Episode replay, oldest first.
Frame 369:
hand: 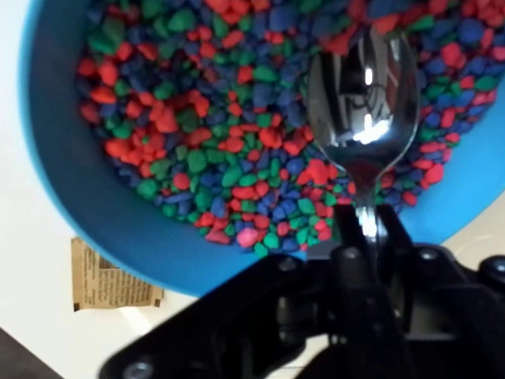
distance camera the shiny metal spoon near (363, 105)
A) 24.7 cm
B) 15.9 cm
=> B)
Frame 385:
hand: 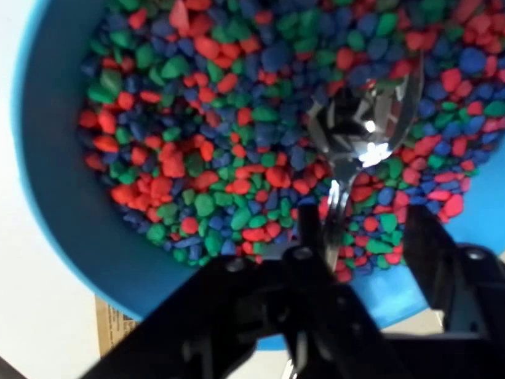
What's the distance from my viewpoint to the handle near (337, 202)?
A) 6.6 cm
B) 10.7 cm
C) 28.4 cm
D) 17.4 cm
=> D)
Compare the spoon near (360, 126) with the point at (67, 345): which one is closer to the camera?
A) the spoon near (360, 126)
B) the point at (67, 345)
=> A)
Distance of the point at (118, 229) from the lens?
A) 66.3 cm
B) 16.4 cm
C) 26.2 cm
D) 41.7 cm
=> B)
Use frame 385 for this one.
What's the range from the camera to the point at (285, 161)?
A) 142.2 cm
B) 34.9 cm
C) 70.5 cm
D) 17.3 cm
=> D)
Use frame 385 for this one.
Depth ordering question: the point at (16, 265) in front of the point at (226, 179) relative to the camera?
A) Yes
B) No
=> B)
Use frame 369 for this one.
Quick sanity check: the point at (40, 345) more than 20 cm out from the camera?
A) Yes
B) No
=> A)
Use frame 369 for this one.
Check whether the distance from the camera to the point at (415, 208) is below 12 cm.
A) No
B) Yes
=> A)
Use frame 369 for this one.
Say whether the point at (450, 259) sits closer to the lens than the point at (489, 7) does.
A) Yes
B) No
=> A)
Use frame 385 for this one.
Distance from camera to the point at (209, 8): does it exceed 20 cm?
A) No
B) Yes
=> A)
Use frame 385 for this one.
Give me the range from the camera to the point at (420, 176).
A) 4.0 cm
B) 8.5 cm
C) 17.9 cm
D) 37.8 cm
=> C)
